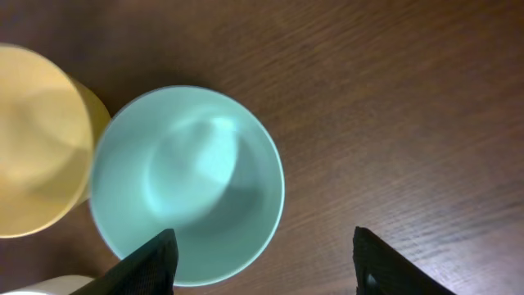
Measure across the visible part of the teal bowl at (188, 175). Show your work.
True span ≈ 11.9 cm
Edge pixels: (100, 141), (276, 227)
Span in the image = √((276 - 100)² + (227 - 141)²) = 196 px
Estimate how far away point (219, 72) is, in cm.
20.4
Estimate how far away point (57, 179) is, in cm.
20.7
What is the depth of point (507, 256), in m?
0.20
